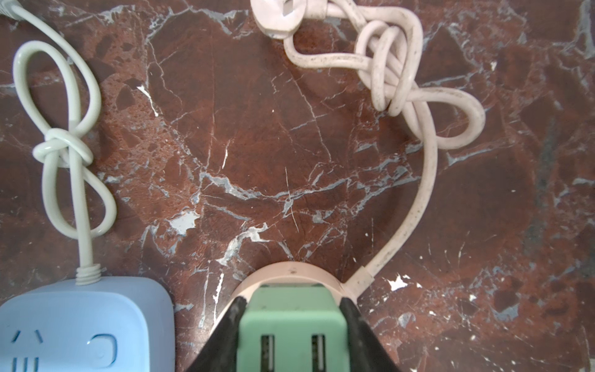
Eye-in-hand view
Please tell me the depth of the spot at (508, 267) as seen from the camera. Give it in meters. 0.146 m
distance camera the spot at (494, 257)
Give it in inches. 5.8 in
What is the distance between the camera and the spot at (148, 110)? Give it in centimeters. 15.8 cm
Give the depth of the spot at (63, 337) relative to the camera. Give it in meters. 0.119 m
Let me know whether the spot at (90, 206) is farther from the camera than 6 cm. yes
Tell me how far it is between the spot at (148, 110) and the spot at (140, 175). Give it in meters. 0.047 m
